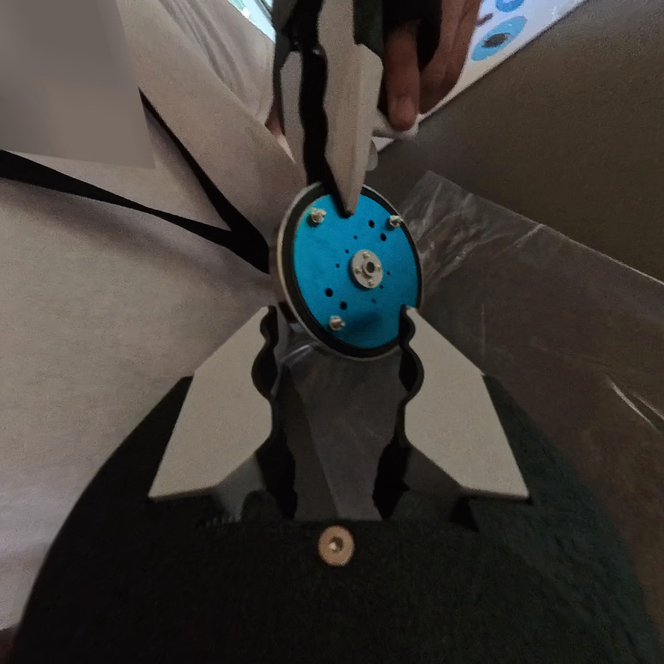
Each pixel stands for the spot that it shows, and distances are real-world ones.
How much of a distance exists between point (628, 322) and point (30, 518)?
300 millimetres

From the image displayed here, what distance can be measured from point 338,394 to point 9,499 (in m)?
0.178

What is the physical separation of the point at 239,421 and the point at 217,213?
0.214 m

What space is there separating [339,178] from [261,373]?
0.103 metres

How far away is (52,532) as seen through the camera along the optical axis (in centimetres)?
16.7

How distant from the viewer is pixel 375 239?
0.529ft

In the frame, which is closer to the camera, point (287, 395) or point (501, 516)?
point (501, 516)

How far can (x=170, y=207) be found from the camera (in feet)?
0.713

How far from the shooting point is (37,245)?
0.171m

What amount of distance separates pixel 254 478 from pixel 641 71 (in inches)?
10.59

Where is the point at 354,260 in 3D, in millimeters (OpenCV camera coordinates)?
(12, -35, 150)

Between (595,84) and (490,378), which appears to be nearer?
(490,378)

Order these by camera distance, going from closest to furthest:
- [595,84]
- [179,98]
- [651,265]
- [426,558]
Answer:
1. [426,558]
2. [651,265]
3. [595,84]
4. [179,98]

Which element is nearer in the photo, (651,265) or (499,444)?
(499,444)

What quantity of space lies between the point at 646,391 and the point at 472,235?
11.6cm

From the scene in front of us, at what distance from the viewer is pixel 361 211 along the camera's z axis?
159mm

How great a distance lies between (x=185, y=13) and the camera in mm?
264

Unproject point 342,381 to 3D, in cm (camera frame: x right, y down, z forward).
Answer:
(0.8, 3.3, 19.9)

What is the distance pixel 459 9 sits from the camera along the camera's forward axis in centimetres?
16.0

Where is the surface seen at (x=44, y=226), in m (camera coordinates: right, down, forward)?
(-0.160, -0.059, 0.175)

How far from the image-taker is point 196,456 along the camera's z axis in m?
0.069

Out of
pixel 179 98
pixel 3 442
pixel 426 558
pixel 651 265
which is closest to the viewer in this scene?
pixel 426 558

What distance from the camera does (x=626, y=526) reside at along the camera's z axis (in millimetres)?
94
